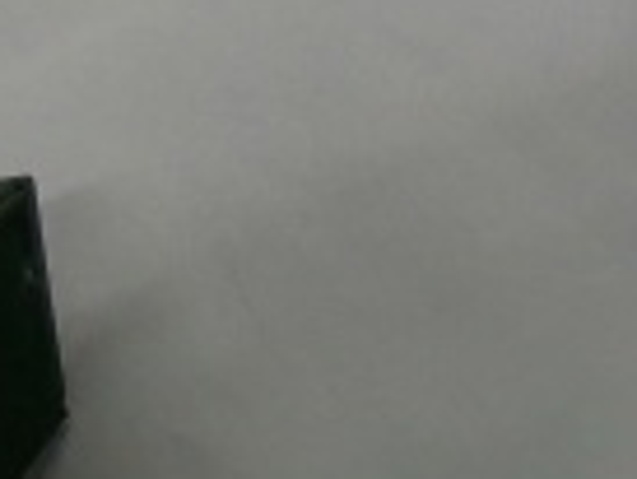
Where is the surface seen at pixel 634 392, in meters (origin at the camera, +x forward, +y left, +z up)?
(0.095, -0.030, -0.015)

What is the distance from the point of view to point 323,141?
10.8cm

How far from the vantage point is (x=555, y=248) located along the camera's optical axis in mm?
101

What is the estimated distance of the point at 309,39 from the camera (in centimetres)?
11.2

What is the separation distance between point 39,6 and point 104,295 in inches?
1.41

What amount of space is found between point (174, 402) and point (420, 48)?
0.045 m

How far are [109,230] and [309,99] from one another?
25mm

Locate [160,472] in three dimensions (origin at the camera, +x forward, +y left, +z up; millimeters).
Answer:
(98, 14, -21)

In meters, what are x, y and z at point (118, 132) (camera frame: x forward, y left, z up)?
(0.111, 0.021, 0.012)

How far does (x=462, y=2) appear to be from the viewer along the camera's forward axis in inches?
4.40

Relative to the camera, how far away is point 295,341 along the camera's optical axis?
0.330ft

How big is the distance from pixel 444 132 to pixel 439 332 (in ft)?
0.072

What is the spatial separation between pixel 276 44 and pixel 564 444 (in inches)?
2.08

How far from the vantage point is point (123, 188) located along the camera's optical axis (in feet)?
0.357

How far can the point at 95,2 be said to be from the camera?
0.117 meters

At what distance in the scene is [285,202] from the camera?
4.18 inches

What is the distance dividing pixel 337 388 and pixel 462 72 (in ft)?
0.121

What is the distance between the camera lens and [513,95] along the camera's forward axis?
4.22 inches
